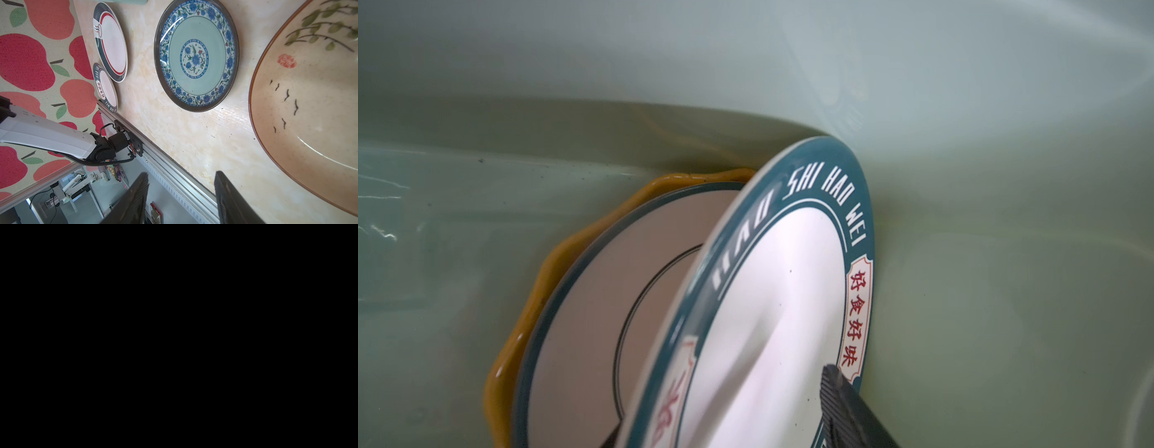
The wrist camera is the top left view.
Input: Along the hand's up/down axis, how far is the cream plate @ (310, 106) from the gripper's pointing line (millimeters)?
Output: up 33
Input: How far in front of the end effector tip, along its axis, is the cream plate @ (310, 106) (millimeters)? Just the number.
Output: 46
Input: how far left-right is the cream plate @ (310, 106) relative to the hand
(in millimeters)
Output: right 127
